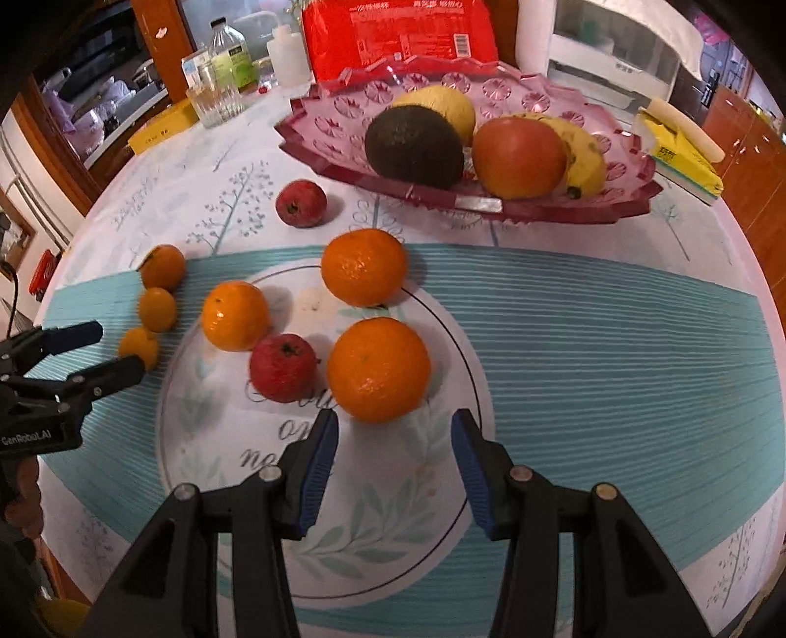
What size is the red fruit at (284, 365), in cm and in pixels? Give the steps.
Real size ~ 3.3 cm
Endpoints: (283, 403), (285, 333)
Size in the image = sqrt((285 - 283)**2 + (403 - 333)**2) = 70 px
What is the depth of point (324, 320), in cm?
16.8
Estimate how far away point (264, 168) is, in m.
0.243
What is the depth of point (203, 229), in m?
0.214
